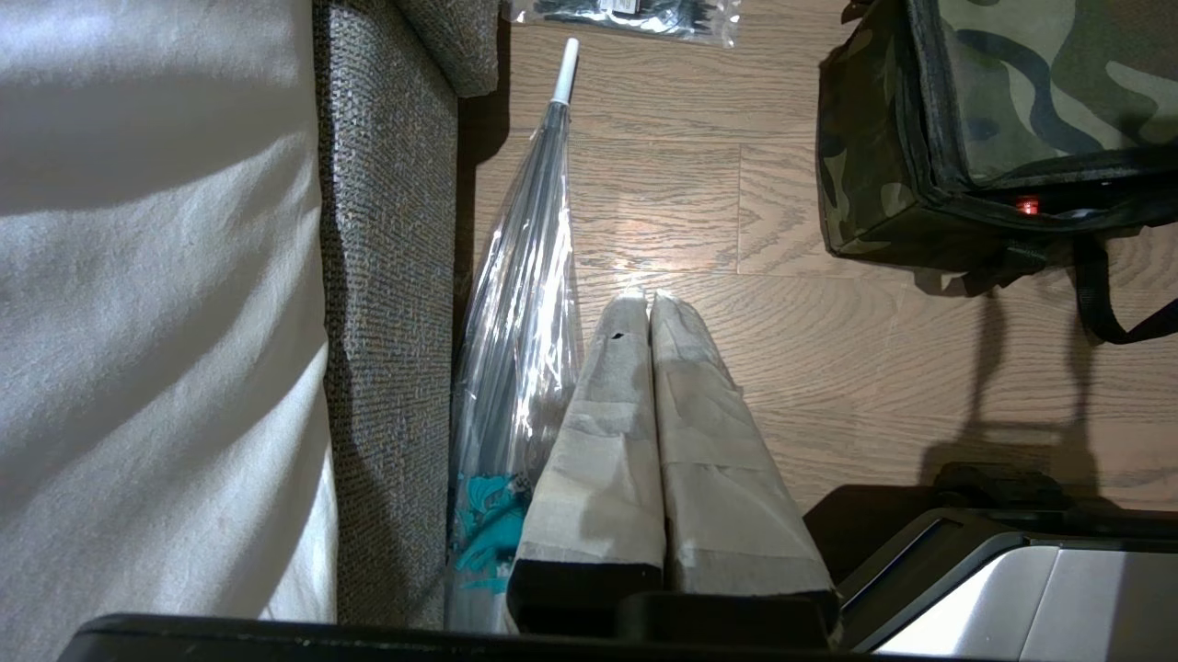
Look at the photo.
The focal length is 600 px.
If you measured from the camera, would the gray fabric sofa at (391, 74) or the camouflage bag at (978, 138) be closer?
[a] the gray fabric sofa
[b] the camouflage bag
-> [a]
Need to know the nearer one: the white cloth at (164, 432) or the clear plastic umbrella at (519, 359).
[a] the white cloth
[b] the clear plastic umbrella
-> [a]
